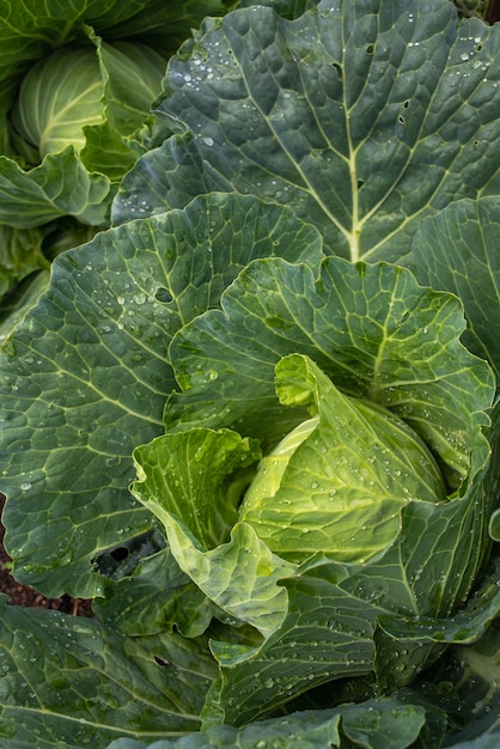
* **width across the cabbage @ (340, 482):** 15.4 centimeters
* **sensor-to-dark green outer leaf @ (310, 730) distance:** 99.4 centimeters
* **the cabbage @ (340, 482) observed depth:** 107.8 centimeters
